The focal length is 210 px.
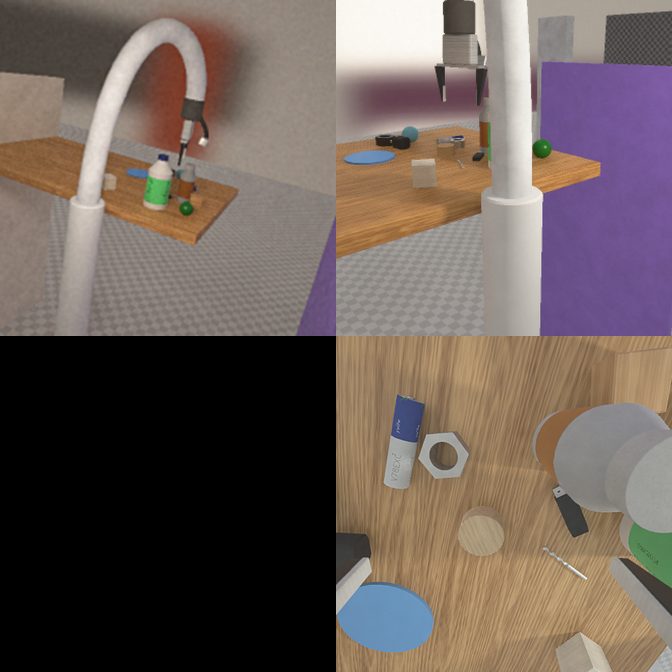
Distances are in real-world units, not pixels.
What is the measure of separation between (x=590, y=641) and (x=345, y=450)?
0.315 meters

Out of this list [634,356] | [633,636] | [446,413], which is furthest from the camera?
[633,636]

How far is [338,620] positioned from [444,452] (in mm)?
226

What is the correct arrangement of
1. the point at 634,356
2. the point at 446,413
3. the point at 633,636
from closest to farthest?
1. the point at 634,356
2. the point at 446,413
3. the point at 633,636

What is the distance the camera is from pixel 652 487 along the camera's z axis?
0.061m

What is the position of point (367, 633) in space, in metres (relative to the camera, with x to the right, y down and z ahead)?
(-0.153, 0.145, 0.237)

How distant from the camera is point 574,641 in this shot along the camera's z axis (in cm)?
24.6

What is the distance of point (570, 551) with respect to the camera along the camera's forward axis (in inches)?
8.21

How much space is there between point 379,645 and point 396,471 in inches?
8.49

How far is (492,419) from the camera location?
162 millimetres

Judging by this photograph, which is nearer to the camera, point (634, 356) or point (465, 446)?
point (634, 356)

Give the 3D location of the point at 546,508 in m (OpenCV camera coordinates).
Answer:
(0.037, 0.004, 0.191)

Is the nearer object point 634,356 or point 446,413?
point 634,356

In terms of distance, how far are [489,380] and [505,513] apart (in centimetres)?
10.5

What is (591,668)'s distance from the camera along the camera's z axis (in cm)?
21.5

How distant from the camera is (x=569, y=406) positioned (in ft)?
0.526

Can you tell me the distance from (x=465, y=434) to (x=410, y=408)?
0.138 ft

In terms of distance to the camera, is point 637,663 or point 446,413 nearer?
point 446,413

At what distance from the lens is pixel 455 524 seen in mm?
195

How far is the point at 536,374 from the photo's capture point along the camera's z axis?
152mm

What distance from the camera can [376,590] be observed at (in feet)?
0.705

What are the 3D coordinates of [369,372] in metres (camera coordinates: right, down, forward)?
(-0.094, -0.093, 0.148)

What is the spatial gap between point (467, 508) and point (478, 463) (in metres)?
0.042
